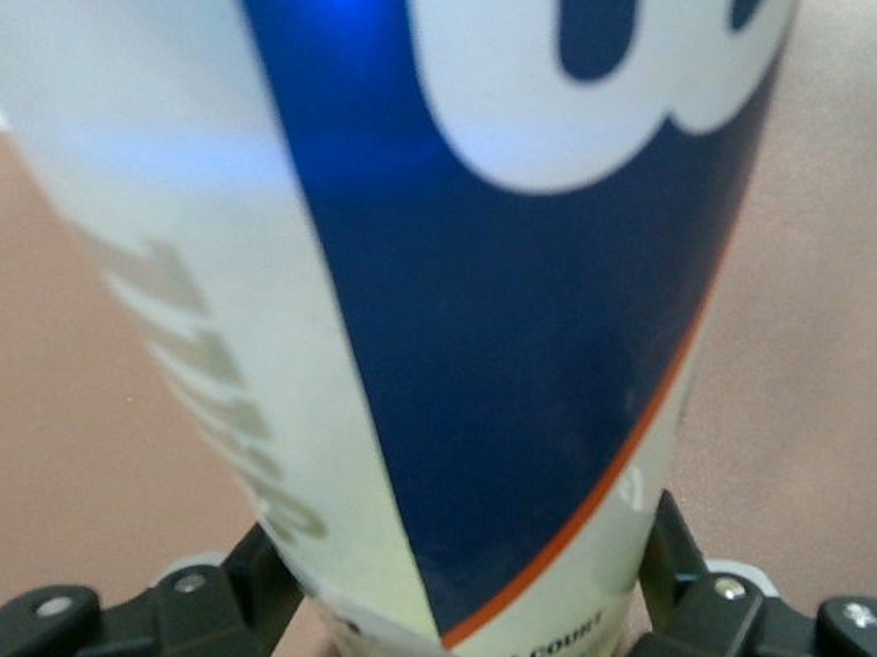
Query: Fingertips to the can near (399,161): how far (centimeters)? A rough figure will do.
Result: 13
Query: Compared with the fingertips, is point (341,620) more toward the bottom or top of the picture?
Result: bottom
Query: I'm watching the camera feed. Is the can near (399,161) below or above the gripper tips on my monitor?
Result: above
